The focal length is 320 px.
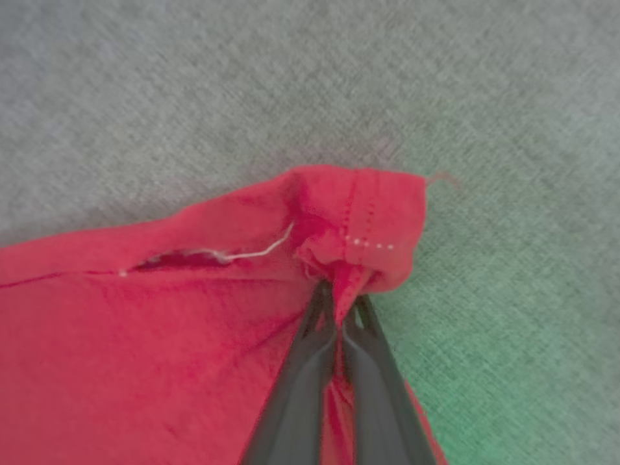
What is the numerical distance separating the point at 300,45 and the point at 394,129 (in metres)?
0.035

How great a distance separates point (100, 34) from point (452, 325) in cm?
13.6

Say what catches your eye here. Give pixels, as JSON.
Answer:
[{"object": "loose white thread", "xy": [243, 256]}]

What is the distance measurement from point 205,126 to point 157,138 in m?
0.015

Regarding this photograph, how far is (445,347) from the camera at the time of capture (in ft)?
0.334

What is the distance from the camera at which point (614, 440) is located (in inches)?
4.00

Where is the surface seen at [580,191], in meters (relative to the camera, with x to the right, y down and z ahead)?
(0.082, -0.012, 0.090)

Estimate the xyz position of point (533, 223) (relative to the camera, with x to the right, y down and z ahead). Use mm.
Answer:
(69, -3, 93)

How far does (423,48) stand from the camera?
8.9 cm

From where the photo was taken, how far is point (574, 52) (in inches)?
3.34

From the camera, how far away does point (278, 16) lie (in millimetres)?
89

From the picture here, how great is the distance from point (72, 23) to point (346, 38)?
78 millimetres

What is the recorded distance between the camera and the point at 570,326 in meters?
0.097

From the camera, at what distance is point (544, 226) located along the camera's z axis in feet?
0.305

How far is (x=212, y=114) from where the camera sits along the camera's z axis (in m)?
0.095
